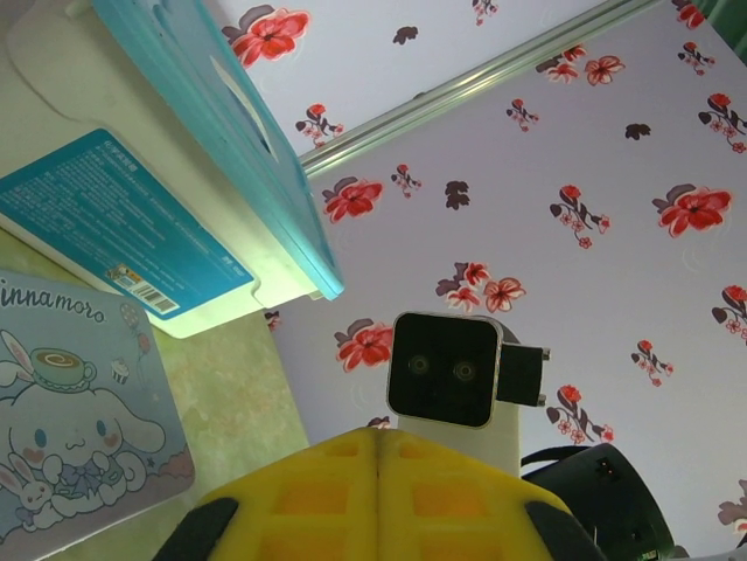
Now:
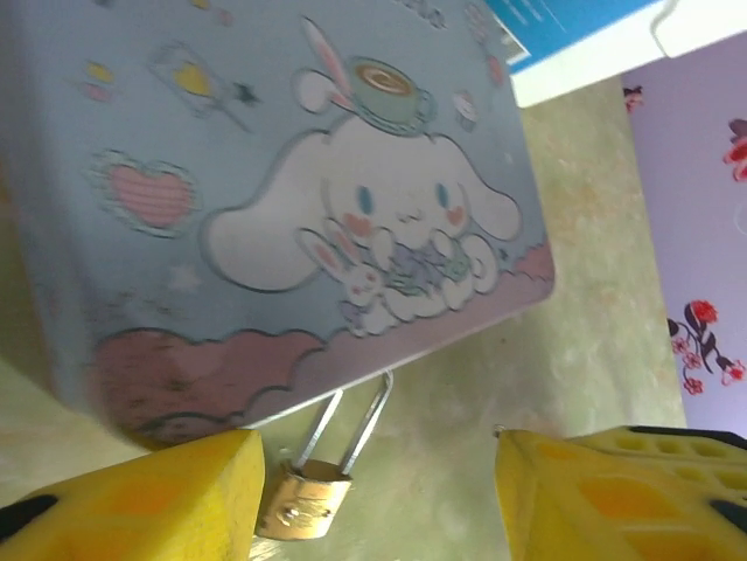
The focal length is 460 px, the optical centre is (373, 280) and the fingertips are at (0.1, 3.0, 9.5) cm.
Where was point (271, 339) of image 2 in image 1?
out of view
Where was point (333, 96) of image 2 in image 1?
[20, 374]
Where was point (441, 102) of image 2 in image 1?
[101, 367]
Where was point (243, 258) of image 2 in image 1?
out of view
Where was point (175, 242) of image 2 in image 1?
out of view
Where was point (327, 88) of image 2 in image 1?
[16, 370]
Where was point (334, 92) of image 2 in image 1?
[21, 372]
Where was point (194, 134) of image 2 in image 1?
out of view
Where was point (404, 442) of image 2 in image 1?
out of view
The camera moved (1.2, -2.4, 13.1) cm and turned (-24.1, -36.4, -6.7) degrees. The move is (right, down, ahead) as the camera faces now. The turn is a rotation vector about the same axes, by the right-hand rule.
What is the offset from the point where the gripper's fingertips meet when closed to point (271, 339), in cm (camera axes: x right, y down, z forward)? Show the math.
In image 1: out of view, so can't triangulate
Estimated depth ≈ 10.0 cm
Right of the camera = (x − centre x) × depth / focal length = (271 − 373) × 10.0 / 460 = -2.2 cm
Down from the camera = (y − centre y) × depth / focal length = (339 − 280) × 10.0 / 460 = 1.3 cm
From the fingertips = (right, down, depth) − fingertips = (-2.2, 1.3, 10.0) − (0.1, 3.0, 9.5) = (-2.3, -1.7, 0.5) cm
If I closed now, would that point be between the fingertips? maybe
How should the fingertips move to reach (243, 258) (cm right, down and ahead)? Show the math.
In image 1: out of view, so can't triangulate
Estimated depth ≈ 9.9 cm
Right of the camera = (x − centre x) × depth / focal length = (243 − 373) × 9.9 / 460 = -2.8 cm
Down from the camera = (y − centre y) × depth / focal length = (258 − 280) × 9.9 / 460 = -0.5 cm
From the fingertips = (right, down, depth) − fingertips = (-2.8, -0.5, 9.9) − (0.1, 3.0, 9.5) = (-2.9, -3.5, 0.4) cm
If I closed now, would that point be between the fingertips? no
